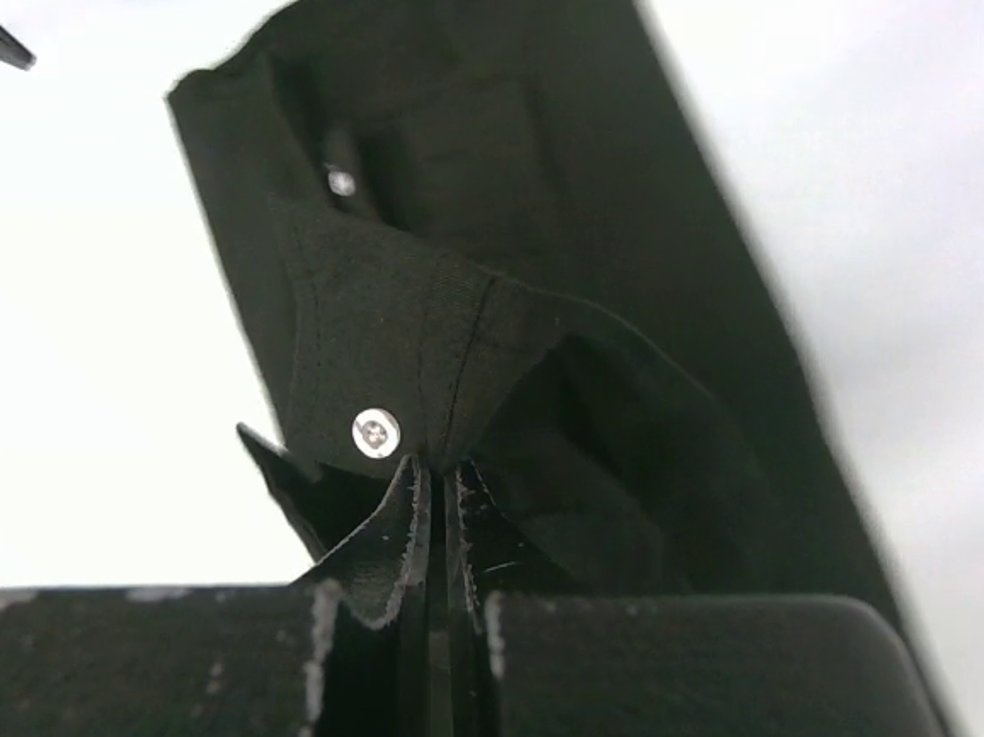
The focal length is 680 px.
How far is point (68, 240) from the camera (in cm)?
42.4
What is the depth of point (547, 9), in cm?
36.8
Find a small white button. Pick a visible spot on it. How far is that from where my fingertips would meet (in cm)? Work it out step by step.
Where the fingertips would meet: at (439, 458), depth: about 14.9 cm
Small white button: at (377, 434), depth: about 15.5 cm
Forward = object depth - fingertip depth = 15.5 - 14.9 = 0.6 cm
Right of the fingertips: about -1.4 cm
Down from the fingertips: about -0.5 cm
Total distance = sqrt(forward^2 + right^2 + down^2) = sqrt(0.6^2 + (-1.4)^2 + (-0.5)^2) = 1.6 cm
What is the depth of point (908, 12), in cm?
35.0
